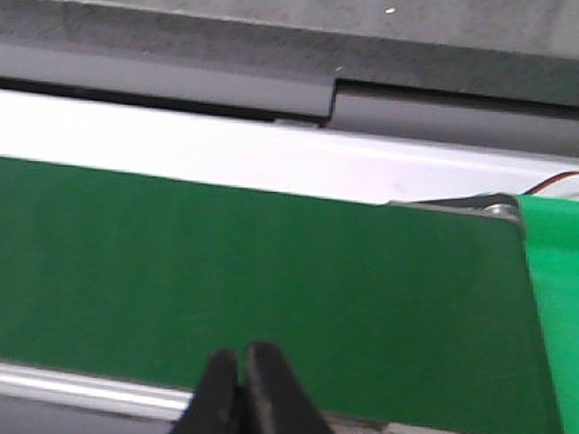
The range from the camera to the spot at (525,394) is 31.8 cm.
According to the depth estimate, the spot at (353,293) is 35.8 cm from the camera.
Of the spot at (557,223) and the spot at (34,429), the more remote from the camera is the spot at (557,223).
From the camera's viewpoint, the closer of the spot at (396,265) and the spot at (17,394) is the spot at (17,394).
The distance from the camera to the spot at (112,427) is 32.1 cm.
